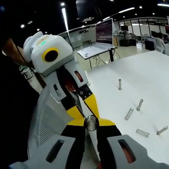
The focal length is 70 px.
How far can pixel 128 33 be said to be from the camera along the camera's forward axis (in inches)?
143.59

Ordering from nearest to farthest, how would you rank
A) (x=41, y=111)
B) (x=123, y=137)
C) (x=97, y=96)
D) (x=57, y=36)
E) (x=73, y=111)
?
(x=123, y=137)
(x=57, y=36)
(x=73, y=111)
(x=41, y=111)
(x=97, y=96)

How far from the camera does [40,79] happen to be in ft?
6.28

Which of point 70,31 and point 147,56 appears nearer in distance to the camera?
point 147,56

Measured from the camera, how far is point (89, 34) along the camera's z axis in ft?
16.41

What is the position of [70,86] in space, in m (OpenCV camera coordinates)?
(-0.030, 0.004, 0.158)

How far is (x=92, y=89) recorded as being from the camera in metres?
0.41

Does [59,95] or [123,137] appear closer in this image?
[123,137]

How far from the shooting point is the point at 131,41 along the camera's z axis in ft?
12.07

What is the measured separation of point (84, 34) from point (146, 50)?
457.9cm

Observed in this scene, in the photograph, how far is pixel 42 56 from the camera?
0.09 m

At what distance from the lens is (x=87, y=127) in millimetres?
96

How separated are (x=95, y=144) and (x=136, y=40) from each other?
19.577ft

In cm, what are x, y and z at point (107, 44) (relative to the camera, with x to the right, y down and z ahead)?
(18.6, -34.1, 54.6)

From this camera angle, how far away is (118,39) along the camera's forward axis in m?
4.00

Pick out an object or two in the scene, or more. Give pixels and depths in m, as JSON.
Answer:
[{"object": "coil", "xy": [91, 123], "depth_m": 0.102}]

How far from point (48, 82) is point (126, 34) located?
5.78 m

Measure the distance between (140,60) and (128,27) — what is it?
5.66 meters
